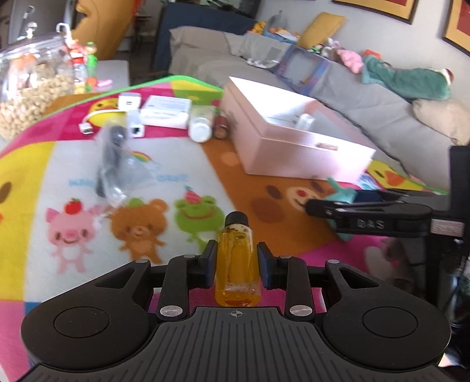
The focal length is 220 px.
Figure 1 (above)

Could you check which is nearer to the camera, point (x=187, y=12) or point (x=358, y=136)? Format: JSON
{"answer": "point (x=358, y=136)"}
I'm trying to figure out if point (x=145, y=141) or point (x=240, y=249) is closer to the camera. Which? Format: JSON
{"answer": "point (x=240, y=249)"}
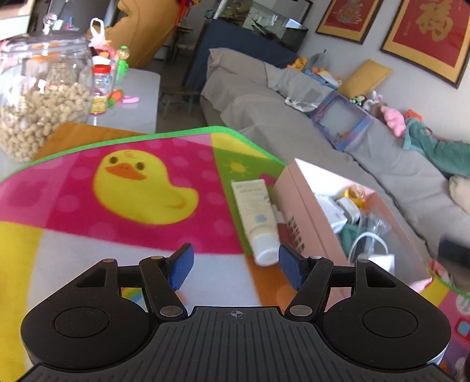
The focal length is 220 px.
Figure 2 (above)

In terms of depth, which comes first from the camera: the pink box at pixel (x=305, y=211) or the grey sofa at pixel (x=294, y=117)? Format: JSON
{"answer": "pink box"}
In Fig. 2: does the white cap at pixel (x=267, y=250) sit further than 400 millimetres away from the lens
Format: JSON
{"answer": false}
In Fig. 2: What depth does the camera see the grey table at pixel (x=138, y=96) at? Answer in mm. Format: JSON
{"answer_mm": 728}
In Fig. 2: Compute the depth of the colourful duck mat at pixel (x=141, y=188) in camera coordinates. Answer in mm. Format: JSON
{"answer_mm": 224}
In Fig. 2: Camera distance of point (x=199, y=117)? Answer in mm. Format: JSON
{"answer_mm": 1720}
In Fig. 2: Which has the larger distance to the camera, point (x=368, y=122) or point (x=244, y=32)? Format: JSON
{"answer": "point (x=244, y=32)"}
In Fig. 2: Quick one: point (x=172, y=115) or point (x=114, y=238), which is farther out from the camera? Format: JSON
{"answer": "point (x=172, y=115)"}
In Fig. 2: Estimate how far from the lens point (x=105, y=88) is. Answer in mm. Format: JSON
{"answer_mm": 512}
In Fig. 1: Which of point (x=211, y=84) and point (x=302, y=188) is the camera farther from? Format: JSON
{"answer": "point (x=211, y=84)"}
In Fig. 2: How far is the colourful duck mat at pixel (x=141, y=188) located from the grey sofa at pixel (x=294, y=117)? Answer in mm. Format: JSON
{"answer_mm": 1132}
